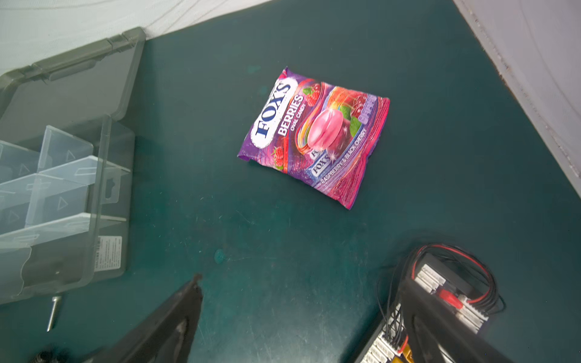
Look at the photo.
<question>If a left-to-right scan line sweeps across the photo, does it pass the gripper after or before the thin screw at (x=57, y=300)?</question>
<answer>after</answer>
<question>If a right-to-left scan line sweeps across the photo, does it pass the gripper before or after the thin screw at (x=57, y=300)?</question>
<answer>before</answer>
